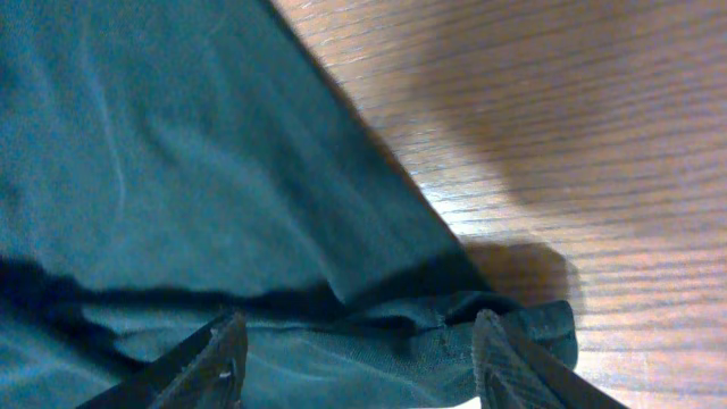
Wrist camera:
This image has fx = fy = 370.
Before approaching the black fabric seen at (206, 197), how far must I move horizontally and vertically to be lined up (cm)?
6.8 centimeters left, 0.6 centimeters up.
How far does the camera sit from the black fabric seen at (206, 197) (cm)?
Approximately 16.3 centimeters.
